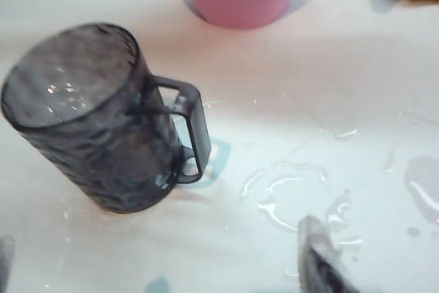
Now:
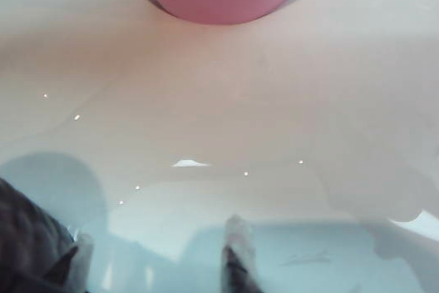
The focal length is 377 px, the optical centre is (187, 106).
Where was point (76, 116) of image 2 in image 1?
hidden
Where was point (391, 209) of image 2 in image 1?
[324, 110]
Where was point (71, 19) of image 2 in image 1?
[147, 26]
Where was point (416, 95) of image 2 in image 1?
[343, 62]
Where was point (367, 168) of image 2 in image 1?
[315, 94]
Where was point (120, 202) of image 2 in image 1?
hidden
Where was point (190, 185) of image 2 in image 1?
[226, 106]
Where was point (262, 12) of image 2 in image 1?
[265, 22]
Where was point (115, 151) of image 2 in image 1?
hidden
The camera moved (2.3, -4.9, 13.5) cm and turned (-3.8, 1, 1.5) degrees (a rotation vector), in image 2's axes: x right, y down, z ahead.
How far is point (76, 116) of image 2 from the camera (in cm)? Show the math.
Match in image 1: hidden, so can't triangulate
Depth by eye ~ 18.3 cm
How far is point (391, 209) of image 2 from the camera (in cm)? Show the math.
Match in image 1: (324, 110)
Lens distortion: small
With the camera's turn undone = (324, 110) rotated by (3.8, -1, -1.5) degrees = (317, 82)
Shift in y = 82 - 209 = -127 px
Pixels from centre = 82 - 106 = -24 px
Depth = (focal length * move down - pixels from centre * move ahead) / shift = (377 * (-4.9) - (-24) * 13.5) / (-127) = (-1847.3 - (-324)) / (-127) = -1523.3 / (-127) = 12.0 cm
